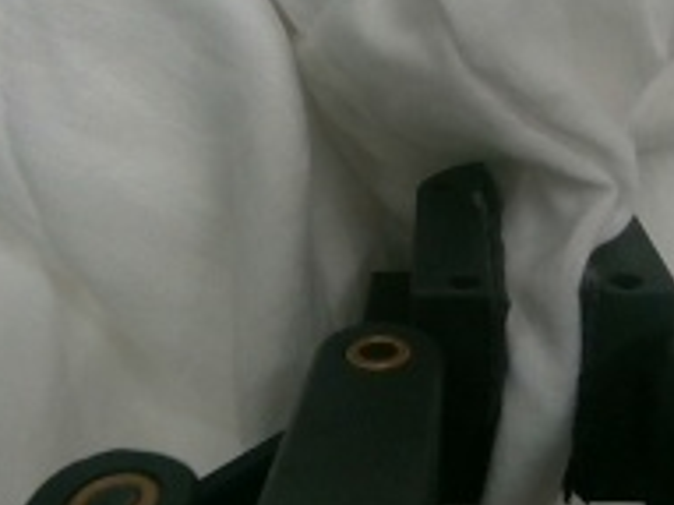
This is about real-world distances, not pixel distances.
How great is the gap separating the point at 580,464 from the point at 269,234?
0.052 meters

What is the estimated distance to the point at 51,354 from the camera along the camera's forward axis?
0.393 feet

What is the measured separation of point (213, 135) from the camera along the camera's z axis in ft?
0.387

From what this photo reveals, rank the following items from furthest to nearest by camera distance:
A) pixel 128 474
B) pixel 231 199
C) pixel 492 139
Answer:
pixel 231 199 > pixel 492 139 > pixel 128 474

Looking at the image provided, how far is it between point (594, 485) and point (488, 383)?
1.6 centimetres

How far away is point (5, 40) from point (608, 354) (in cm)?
10.7

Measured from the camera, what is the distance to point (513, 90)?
89 mm

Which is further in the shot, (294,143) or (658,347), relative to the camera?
(294,143)

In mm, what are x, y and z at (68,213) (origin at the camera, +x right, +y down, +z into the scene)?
(-39, -6, 121)

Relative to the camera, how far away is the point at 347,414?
6.6 centimetres

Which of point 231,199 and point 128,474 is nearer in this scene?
point 128,474

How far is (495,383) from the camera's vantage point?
0.079m

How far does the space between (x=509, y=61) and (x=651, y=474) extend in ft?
0.159

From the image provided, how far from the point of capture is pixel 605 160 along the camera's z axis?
0.088 meters

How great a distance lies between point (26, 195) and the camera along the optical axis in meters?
0.124

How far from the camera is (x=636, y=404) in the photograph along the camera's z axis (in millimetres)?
76

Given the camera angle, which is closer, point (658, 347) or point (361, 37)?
point (658, 347)

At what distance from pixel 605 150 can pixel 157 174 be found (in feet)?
0.220

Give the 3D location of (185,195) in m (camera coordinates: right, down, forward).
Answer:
(-0.022, -0.009, 0.119)

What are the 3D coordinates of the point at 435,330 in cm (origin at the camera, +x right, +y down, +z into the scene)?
(1.0, 0.8, 7.8)

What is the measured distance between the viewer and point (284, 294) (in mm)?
109

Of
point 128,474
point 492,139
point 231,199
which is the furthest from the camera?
point 231,199
